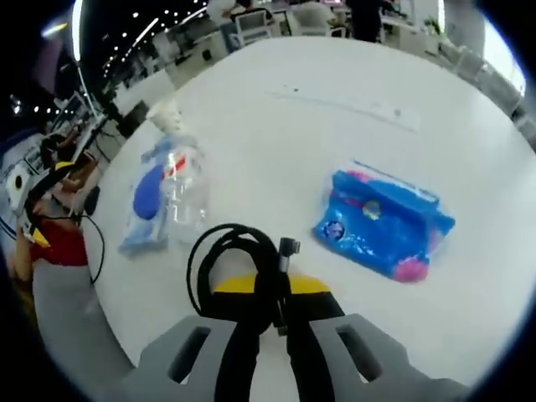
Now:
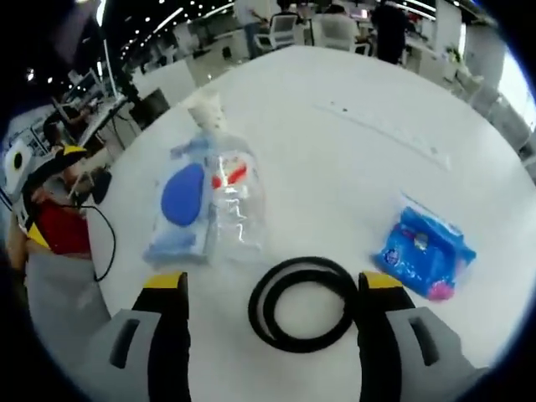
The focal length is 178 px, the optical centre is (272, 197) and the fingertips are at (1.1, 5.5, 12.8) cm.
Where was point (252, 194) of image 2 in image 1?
[195, 183]
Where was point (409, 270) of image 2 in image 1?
[360, 246]
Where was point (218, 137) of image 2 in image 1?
[178, 138]
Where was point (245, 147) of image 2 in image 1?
[193, 143]
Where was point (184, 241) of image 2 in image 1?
[145, 231]
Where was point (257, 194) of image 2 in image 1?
[200, 183]
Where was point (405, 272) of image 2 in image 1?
[354, 248]
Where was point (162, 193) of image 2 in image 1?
[135, 194]
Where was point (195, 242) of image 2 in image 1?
[152, 231]
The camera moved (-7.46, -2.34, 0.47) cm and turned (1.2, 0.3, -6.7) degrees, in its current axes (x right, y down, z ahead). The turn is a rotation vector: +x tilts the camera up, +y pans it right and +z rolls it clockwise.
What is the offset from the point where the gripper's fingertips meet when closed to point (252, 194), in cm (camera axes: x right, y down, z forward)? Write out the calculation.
Same point in image 1: (195, 183)
Lens distortion: too large to triangulate
Depth by eye ≈ 18.2 cm
Right of the camera = (x − centre x) × depth ÷ focal length = (252 − 272) × 18.2 ÷ 178 = -2.0 cm
Down from the camera = (y − centre y) × depth ÷ focal length = (194 − 197) × 18.2 ÷ 178 = -0.3 cm
From the fingertips = (right, down, depth) − fingertips = (-2.0, -0.3, 18.2) − (1.1, 5.5, 12.8) = (-3.1, -5.8, 5.4) cm
Would the fingertips close on that exact spot? no
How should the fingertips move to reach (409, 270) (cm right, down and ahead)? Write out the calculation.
Same point in image 1: (360, 246)
Lens distortion: too large to triangulate
Depth by eye ≈ 13.6 cm
Right of the camera ≈ 14.8 cm
Down from the camera ≈ 7.9 cm
From the fingertips = (right, down, depth) − fingertips = (14.8, 7.9, 13.6) − (1.1, 5.5, 12.8) = (13.7, 2.4, 0.8) cm
Would the fingertips close on that exact spot? no
